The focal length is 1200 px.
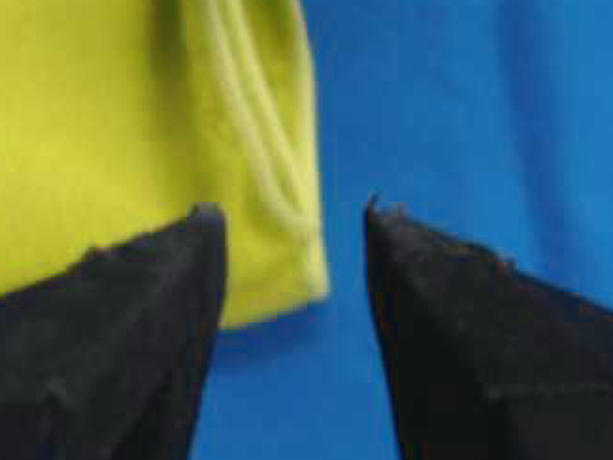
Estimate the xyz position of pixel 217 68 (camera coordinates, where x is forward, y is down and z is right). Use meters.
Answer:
(0.335, -0.045, -0.025)

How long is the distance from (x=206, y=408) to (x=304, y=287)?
0.041 metres

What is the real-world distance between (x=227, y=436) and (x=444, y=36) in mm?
137

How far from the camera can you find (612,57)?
0.358m

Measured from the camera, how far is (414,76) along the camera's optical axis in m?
0.355

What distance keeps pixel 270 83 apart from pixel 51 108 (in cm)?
6.5

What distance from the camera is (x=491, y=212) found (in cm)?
33.4

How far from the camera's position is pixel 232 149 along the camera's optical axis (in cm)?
33.4

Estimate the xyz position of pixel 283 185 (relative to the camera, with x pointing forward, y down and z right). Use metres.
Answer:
(0.328, -0.012, -0.006)

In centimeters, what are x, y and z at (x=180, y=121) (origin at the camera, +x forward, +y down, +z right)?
(34.6, -3.1, -3.7)

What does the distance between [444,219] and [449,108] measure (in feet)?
0.123

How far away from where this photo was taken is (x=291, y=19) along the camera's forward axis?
35.2cm

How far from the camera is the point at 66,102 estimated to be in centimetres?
35.2

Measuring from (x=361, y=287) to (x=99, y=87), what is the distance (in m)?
0.099

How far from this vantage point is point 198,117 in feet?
1.120

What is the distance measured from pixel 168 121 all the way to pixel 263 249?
0.169 feet

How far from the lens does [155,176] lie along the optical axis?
340 millimetres

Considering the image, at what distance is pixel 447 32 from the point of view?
36.3 centimetres
